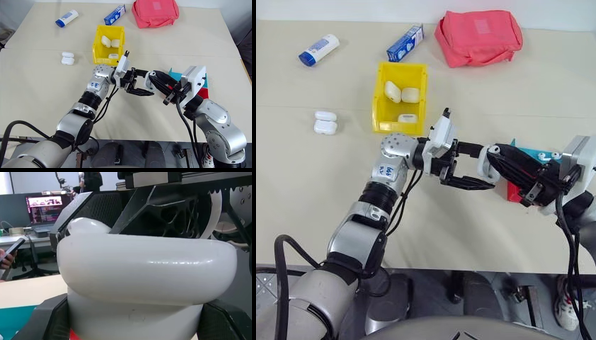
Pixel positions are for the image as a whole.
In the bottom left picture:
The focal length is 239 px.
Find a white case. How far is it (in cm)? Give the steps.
Position in the image: (143, 289)
Edge pixels: (62, 277), (208, 301)
Span in pixels = sqrt((208 - 62)**2 + (301 - 277)**2) = 148 px
True span ~ 4.5 cm
Distance from the camera = focal length * true span / span in pixels = 239 * 4.5 / 148 = 7.3 cm
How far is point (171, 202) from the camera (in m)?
0.11
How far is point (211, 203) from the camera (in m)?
0.14
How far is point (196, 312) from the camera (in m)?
0.09
